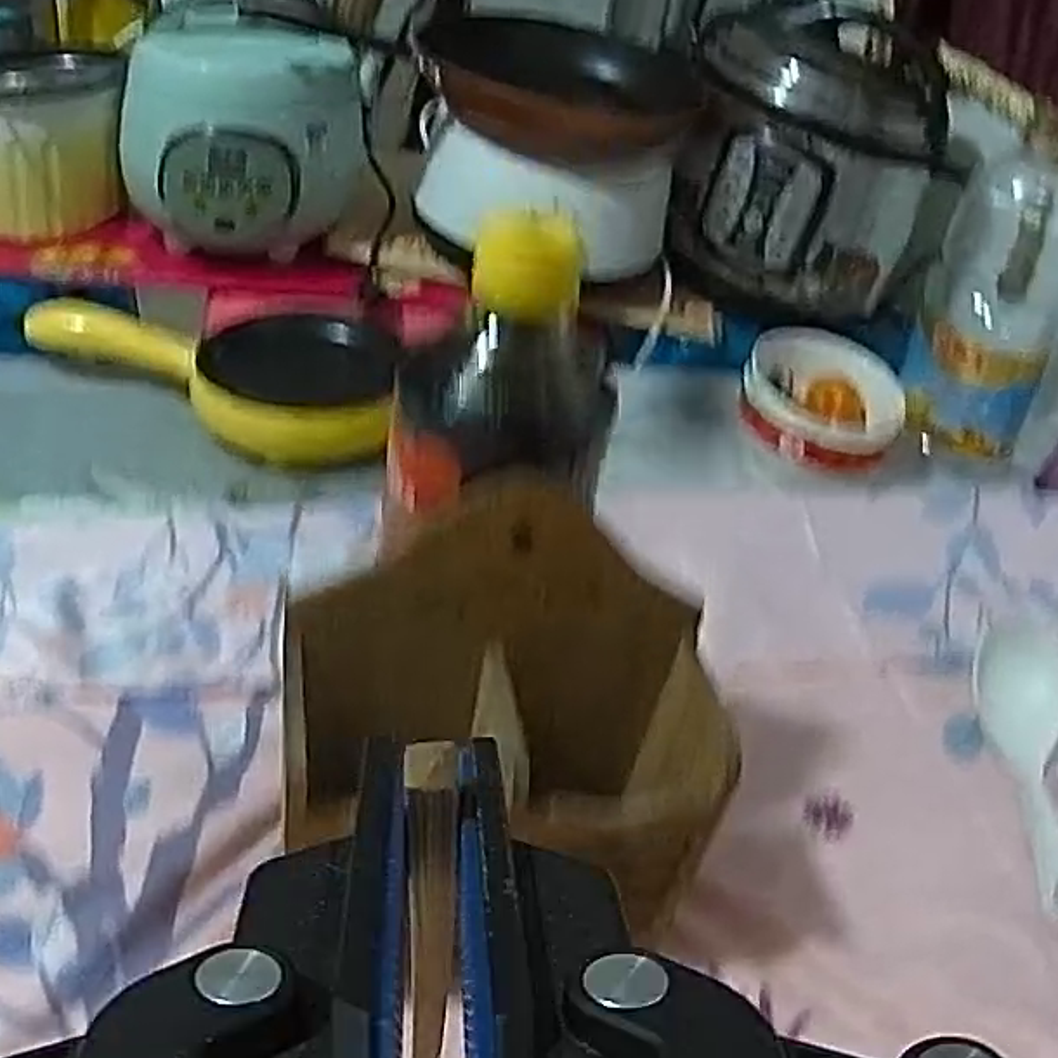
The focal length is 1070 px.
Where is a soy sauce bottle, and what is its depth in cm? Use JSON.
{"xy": [517, 391], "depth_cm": 33.5}
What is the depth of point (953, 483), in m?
0.692
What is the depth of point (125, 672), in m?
0.503
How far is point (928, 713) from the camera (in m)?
0.537
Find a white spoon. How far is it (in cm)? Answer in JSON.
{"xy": [1018, 665], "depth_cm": 54.1}
